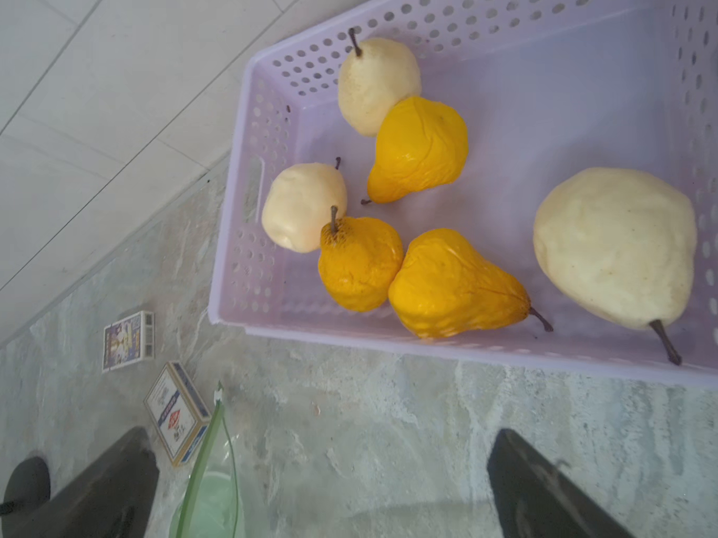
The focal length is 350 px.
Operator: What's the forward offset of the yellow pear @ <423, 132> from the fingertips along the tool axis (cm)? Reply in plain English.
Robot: The remaining forward travel before the fingers are even with the yellow pear @ <423, 132> is 19.8 cm.
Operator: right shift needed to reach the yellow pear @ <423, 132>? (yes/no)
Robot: yes
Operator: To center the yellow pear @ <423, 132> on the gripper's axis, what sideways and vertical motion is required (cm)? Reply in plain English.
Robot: In the gripper's frame, pointing the fingers straight at the yellow pear @ <423, 132> calls for a shift of 7.3 cm right and 4.0 cm up.
